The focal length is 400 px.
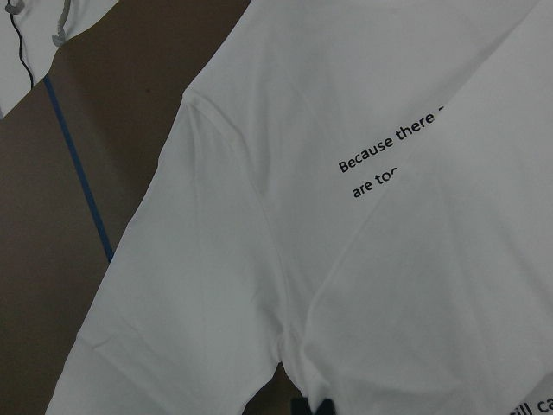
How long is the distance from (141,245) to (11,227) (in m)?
0.208

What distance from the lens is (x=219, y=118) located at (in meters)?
0.373

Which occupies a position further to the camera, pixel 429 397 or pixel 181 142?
pixel 181 142

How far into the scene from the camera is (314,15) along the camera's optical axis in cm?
33.9

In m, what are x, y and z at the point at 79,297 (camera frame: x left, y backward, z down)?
(0.214, -0.432, 0.099)

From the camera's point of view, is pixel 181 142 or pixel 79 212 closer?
pixel 181 142

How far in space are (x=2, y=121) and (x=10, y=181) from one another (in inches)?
3.29

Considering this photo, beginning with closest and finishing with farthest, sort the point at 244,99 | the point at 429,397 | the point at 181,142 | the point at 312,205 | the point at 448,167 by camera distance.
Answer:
the point at 429,397 < the point at 448,167 < the point at 312,205 < the point at 244,99 < the point at 181,142

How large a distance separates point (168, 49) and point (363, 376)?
1.146ft

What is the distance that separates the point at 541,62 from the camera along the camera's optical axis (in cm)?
26.6

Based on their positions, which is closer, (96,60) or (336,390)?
(336,390)

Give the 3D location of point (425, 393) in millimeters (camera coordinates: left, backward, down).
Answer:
(-95, -256, 120)

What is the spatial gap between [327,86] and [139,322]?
28.5 centimetres

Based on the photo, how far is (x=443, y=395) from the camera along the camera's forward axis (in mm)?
258

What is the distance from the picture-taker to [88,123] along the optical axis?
0.444m

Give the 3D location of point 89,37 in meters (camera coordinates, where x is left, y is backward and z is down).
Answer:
(0.214, -0.453, -0.192)

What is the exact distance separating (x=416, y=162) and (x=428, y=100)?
0.049 metres

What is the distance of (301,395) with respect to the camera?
1.033 ft

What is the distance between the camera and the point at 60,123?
0.464 metres

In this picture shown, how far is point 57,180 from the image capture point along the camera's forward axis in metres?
0.459

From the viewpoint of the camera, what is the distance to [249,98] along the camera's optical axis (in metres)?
0.361

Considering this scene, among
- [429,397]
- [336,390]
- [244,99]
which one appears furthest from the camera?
[244,99]

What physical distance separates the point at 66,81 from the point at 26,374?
343 mm
